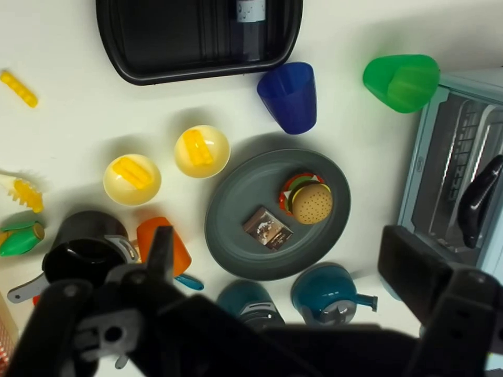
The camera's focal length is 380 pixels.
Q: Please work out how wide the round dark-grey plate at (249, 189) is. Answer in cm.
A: 25.0
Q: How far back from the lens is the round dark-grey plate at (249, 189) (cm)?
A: 62.7
